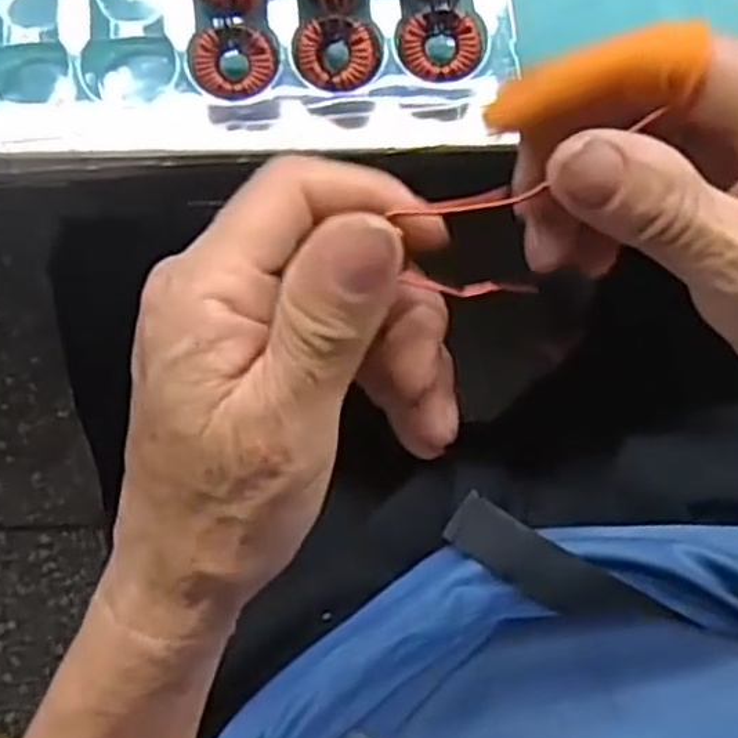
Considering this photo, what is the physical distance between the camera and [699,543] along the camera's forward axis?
389 mm

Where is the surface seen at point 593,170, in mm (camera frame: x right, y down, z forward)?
(50, -45, 193)

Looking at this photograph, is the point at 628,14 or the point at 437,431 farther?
the point at 628,14

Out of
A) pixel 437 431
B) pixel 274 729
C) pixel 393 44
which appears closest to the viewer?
pixel 437 431

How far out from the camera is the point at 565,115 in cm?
20.6

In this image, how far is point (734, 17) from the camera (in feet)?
0.99

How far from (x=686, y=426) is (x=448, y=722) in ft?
0.58

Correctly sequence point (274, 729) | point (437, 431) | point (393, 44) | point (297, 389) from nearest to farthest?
point (297, 389) < point (437, 431) < point (393, 44) < point (274, 729)

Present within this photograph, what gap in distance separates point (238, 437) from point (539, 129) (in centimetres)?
10.2

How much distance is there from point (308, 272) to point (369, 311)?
1.5cm

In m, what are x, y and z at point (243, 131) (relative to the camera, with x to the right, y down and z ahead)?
(-0.044, -0.083, 0.302)

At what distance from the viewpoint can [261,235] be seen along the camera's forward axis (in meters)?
0.21

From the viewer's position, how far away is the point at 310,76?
11.20 inches

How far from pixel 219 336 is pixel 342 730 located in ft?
0.77

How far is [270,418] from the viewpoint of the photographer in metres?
0.20

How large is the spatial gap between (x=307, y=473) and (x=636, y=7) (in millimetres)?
212

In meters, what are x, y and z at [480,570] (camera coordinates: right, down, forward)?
(0.050, 0.089, 0.403)

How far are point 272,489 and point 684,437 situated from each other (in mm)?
276

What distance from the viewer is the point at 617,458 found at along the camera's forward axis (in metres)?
0.44

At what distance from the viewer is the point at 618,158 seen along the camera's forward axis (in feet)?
0.63

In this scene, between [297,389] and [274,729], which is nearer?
[297,389]

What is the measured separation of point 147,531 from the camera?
22.2cm
